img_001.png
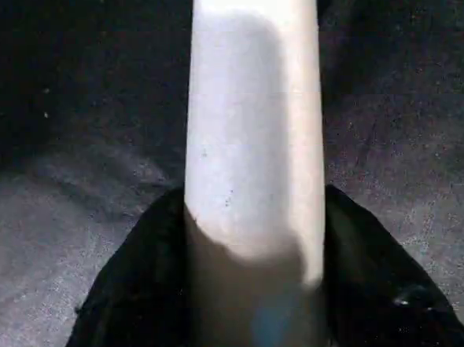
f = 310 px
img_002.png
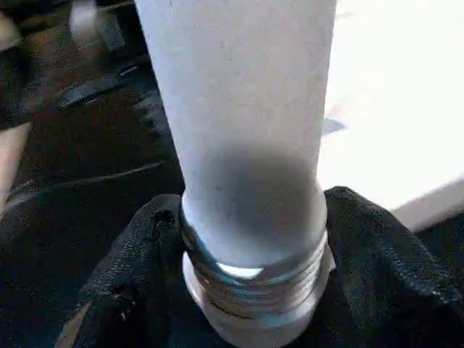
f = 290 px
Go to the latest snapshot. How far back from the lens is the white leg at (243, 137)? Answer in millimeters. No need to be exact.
61mm
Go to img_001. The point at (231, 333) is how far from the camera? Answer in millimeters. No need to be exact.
77mm
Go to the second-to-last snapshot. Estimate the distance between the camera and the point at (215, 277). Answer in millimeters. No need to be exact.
78mm
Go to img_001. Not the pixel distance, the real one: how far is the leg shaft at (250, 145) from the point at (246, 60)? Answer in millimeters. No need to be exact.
24mm
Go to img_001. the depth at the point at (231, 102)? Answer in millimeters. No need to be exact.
83mm
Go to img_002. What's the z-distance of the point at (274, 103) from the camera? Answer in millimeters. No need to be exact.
57mm
